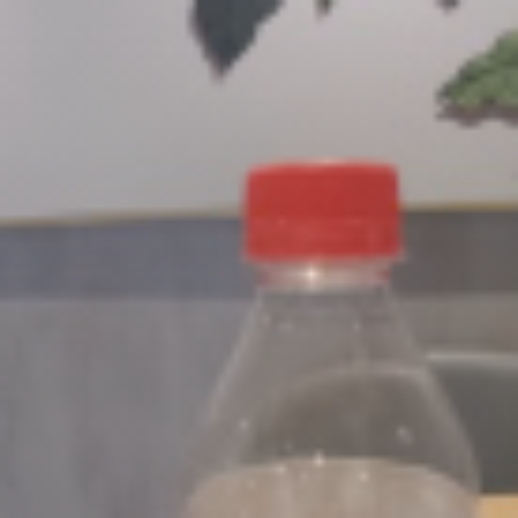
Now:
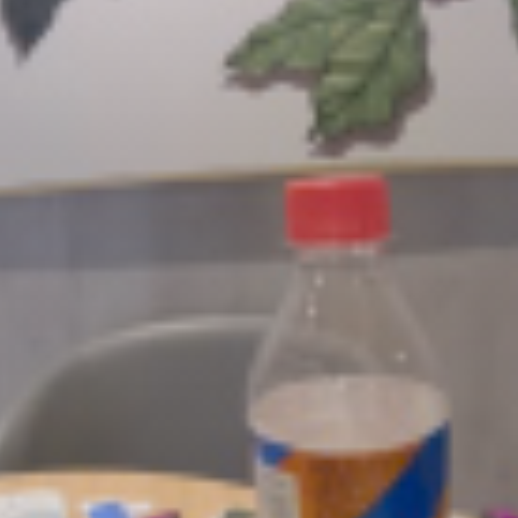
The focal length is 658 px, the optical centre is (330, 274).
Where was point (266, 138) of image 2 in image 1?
[477, 172]
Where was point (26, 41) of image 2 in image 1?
[224, 57]
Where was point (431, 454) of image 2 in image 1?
moved
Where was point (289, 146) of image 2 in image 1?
[500, 182]
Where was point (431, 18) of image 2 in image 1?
out of view
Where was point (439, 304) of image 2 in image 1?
out of view
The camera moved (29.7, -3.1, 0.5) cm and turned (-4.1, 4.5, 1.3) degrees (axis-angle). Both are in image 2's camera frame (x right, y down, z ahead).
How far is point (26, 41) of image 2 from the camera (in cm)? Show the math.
Same point in image 1: (224, 57)
Lens distortion: too large to triangulate
Estimated depth ≈ 115.1 cm
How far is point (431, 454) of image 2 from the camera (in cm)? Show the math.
Same point in image 1: it moved, so can't triangulate
Estimated depth ≈ 17.9 cm
